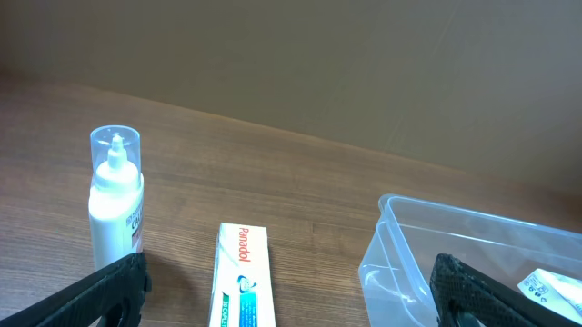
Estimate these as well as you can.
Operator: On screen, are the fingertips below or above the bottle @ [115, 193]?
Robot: Below.
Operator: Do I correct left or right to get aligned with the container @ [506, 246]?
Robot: Right.
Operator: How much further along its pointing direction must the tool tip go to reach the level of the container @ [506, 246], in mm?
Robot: 184 millimetres.
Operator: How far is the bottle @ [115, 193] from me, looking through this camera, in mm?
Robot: 198 millimetres.
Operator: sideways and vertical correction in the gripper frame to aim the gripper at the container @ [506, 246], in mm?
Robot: Right: 241 millimetres and down: 155 millimetres.
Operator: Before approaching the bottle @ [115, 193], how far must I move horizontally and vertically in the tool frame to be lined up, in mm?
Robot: Left: 118 millimetres and down: 33 millimetres.
